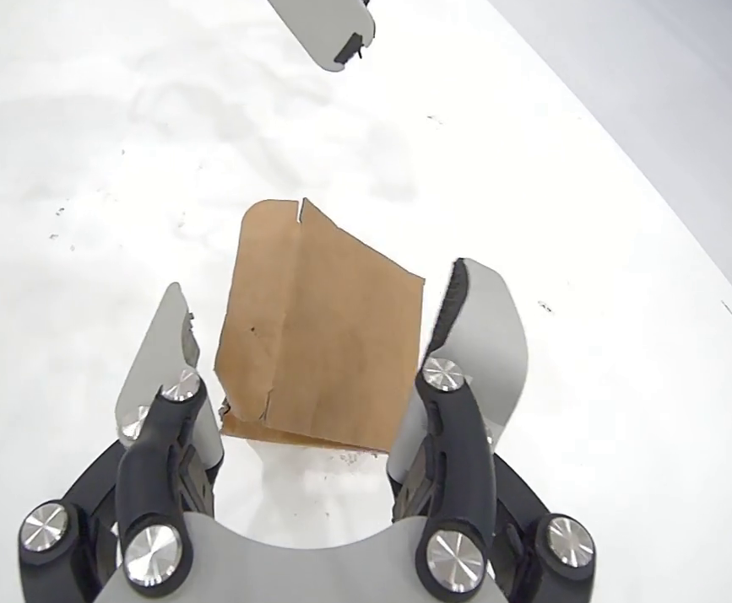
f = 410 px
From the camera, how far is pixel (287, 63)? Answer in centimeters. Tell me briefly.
The camera sees pixel (287, 63) at a depth of 34.0 centimeters.
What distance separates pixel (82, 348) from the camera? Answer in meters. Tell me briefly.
Measured from the camera, pixel (82, 348) is 0.239 meters away.
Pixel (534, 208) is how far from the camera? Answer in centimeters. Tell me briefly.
Pixel (534, 208) lies at roughly 32.0 centimeters from the camera.
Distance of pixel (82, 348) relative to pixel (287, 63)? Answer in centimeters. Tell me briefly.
The actual distance between pixel (287, 63) and pixel (82, 348) is close to 28.4 centimeters.
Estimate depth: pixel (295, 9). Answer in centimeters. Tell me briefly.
From the viewpoint of this photo, pixel (295, 9) is 11.2 centimeters away.
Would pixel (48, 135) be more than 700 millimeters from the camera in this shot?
No.
